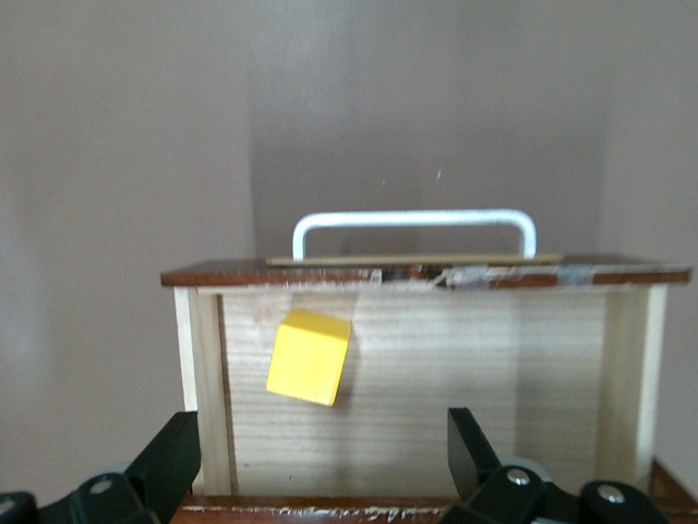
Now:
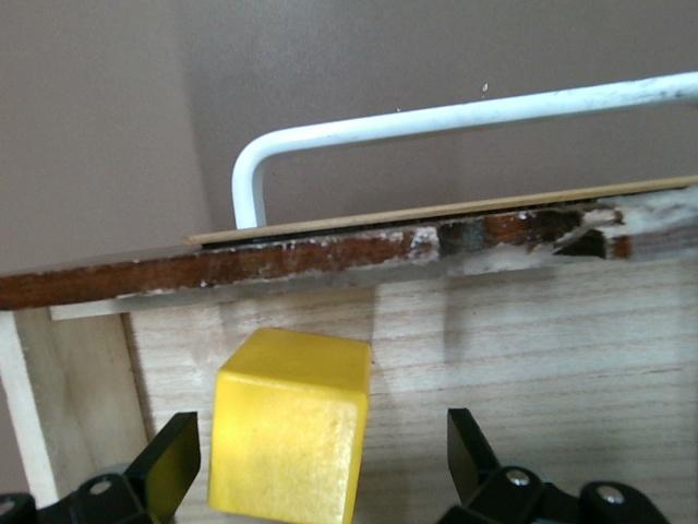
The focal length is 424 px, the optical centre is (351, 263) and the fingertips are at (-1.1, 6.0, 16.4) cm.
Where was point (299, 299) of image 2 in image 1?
[316, 295]
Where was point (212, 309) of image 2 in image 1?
[267, 295]
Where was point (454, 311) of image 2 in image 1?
[397, 309]
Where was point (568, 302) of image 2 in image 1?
[456, 310]
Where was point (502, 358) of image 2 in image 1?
[419, 337]
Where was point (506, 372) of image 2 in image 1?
[421, 344]
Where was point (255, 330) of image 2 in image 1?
[291, 308]
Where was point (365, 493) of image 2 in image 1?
[341, 405]
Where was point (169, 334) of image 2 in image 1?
[242, 307]
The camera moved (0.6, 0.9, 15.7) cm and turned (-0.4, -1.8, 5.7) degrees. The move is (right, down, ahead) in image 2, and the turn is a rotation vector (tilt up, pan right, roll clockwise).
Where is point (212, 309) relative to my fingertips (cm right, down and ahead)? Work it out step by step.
Same point in image 1: (267, 295)
Lens distortion: small
Without the rotation = (267, 295) rotated by (0.4, 1.8, -5.7) degrees = (284, 299)
Disparity in x = 284 − 212 = 72 px
Pixels from centre = 284 − 351 = -67 px
Depth = (focal length × move right − pixels from centre × move ahead) / disparity = (424 × 0.6 − (-67) × 15.7) / 72 = (254.4 − (-1051.9)) / 72 = 1306.3 / 72 = 18.1 cm
Right of the camera = (x − centre x) × depth / focal length = (212 − 351) × 18.1 / 424 = -5.9 cm
Down from the camera = (y − centre y) × depth / focal length = (309 − 263) × 18.1 / 424 = 2.0 cm
From the fingertips = (right, down, depth) − fingertips = (-5.9, 2.0, 18.1) − (-1.1, 6.0, 16.4) = (-4.8, -4.0, 1.7) cm
Between the fingers? no
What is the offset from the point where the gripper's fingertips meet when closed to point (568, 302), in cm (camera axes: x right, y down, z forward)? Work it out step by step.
Same point in image 1: (456, 310)
Lens distortion: small
Without the rotation = (456, 310) rotated by (0.4, 1.8, -5.7) degrees = (474, 296)
Disparity in x = 474 − 568 = -94 px
Pixels from centre = 474 − 351 = 123 px
Depth = (focal length × move right − pixels from centre × move ahead) / disparity = (424 × 0.6 − 123 × 15.7) / (-94) = (254.4 − 1931.1) / (-94) = -1676.7 / (-94) = 17.8 cm
Right of the camera = (x − centre x) × depth / focal length = (568 − 351) × 17.8 / 424 = 9.1 cm
Down from the camera = (y − centre y) × depth / focal length = (302 − 263) × 17.8 / 424 = 1.6 cm
From the fingertips = (right, down, depth) − fingertips = (9.1, 1.6, 17.8) − (-1.1, 6.0, 16.4) = (10.2, -4.4, 1.4) cm
Between the fingers? no
